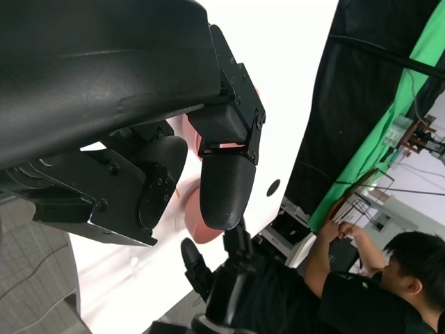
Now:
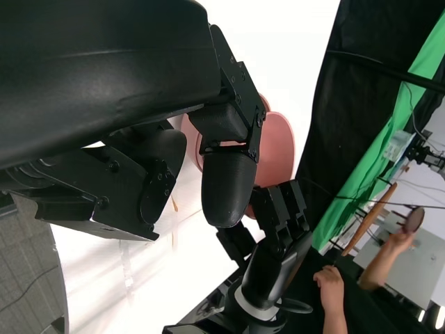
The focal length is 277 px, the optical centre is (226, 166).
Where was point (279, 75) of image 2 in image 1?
[280, 64]
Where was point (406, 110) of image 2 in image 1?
[408, 96]
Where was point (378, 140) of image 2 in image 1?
[379, 126]
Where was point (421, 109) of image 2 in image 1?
[423, 95]
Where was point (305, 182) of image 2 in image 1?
[305, 167]
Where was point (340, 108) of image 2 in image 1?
[342, 94]
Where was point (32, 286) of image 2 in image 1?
[42, 264]
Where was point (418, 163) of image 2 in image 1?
[419, 148]
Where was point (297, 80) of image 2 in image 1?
[298, 68]
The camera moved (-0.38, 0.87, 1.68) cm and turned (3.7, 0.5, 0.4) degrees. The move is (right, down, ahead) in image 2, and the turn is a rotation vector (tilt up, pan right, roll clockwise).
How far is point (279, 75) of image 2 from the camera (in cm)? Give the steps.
In image 1: (280, 64)
Lens distortion: small
With the camera's turn undone = (280, 64) rotated by (-3.7, -0.5, -0.4) degrees = (276, 84)
Parallax in y = 84 − 75 = 9 px, too small to triangulate
Depth ≈ 46.1 cm
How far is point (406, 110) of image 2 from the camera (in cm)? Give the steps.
In image 1: (408, 96)
Lens distortion: small
With the camera's turn undone = (408, 96) rotated by (-3.7, -0.5, -0.4) degrees = (402, 114)
Parallax in x = 402 − 406 = -4 px, too small to triangulate
Depth ≈ 87.1 cm
